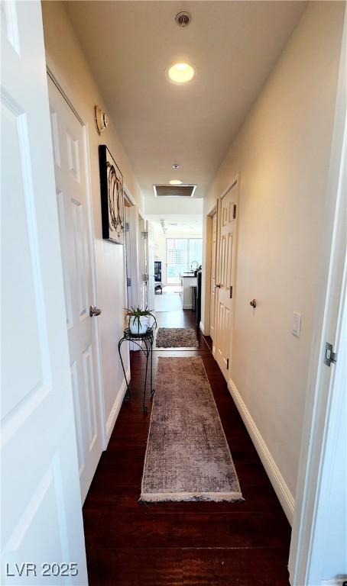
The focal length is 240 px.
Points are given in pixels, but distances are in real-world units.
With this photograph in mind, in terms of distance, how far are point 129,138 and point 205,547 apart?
2915 mm

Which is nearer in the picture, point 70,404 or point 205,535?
point 70,404

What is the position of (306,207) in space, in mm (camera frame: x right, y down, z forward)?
(607, -390, 1092)

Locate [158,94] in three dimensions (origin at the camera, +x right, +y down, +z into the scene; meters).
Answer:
(-0.10, -1.36, 1.63)

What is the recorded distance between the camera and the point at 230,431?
1850 mm

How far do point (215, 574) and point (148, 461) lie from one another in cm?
66

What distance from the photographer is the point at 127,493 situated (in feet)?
4.49

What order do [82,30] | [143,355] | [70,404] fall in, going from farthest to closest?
[143,355] > [82,30] > [70,404]

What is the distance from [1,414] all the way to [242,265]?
1.87 meters

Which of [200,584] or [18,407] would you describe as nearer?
[18,407]

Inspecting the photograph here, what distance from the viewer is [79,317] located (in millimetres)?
1265

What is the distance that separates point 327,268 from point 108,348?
4.94ft

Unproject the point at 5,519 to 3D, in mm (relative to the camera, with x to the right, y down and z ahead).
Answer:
(-330, 445, 468)

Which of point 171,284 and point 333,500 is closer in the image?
point 333,500

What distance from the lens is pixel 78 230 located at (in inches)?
49.3

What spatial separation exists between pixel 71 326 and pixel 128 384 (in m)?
1.60

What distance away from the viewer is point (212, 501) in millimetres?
1315

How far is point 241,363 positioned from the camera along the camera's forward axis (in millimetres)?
2035

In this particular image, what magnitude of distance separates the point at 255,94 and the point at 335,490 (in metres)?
2.20

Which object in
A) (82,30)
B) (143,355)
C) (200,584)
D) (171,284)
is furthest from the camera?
(171,284)

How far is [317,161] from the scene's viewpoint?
3.30 feet

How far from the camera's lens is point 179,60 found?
4.42 feet

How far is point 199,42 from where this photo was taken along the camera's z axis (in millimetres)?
1228
